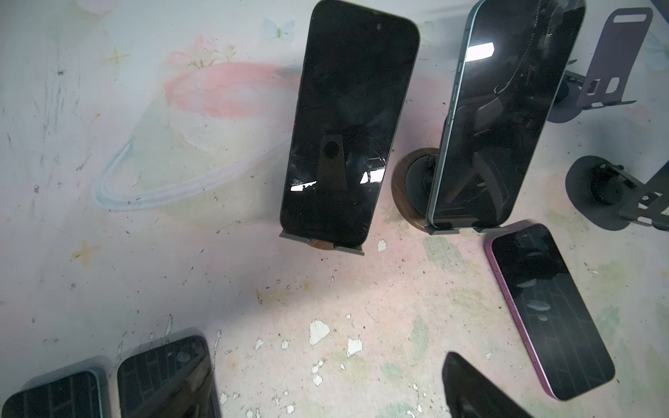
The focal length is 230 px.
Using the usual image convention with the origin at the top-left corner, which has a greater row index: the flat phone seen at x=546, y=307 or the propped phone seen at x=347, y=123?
The flat phone.

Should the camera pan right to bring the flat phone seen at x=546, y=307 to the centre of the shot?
Yes.

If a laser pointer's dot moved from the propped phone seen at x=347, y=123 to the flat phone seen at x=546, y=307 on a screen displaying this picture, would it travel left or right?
Right.

